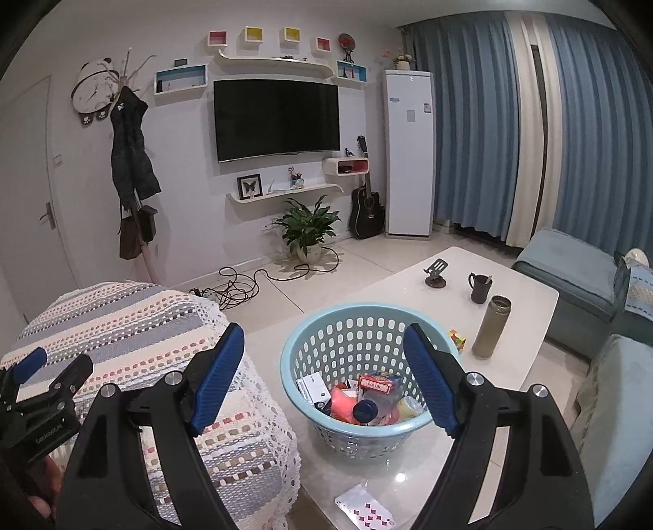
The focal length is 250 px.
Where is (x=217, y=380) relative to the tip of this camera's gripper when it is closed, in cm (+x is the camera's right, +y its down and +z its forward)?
(-3.9, 0.4, -5.4)

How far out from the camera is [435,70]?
190.1 cm

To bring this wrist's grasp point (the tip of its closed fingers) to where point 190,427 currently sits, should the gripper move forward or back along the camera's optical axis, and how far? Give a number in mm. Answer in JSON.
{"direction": "back", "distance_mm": 76}

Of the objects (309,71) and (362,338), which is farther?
(309,71)

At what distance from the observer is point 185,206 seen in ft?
5.21

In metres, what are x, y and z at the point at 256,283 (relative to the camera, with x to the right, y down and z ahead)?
(-0.525, 0.138, 1.847)

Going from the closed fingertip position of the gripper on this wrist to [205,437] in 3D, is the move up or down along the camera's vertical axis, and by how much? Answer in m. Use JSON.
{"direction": "down", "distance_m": 0.119}

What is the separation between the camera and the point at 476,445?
4.6cm

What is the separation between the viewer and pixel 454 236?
8.242 feet

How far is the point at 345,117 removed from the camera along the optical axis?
209.3 cm

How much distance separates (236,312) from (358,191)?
5.336ft

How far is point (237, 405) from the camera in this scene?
208mm

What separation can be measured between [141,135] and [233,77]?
2.943 feet

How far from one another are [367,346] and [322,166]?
195.9cm

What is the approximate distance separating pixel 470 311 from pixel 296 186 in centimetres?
165.1

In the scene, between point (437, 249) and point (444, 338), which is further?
point (437, 249)

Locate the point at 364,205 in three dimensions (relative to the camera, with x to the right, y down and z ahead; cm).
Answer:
(38.4, -59.5, 244.6)

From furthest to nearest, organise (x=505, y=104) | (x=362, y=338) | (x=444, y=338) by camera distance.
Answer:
(x=505, y=104)
(x=362, y=338)
(x=444, y=338)

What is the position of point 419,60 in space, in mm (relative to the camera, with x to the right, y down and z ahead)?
(1052, -2310, 1984)

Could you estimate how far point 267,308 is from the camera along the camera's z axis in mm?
1565

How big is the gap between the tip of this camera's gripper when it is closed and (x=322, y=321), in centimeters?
32.1

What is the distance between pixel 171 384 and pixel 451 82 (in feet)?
9.80

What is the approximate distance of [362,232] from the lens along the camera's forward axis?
252.3 centimetres

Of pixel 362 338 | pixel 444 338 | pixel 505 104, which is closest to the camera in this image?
pixel 444 338

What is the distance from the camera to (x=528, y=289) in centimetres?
86.5

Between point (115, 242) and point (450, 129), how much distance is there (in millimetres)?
3158

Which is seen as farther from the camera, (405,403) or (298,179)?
(298,179)
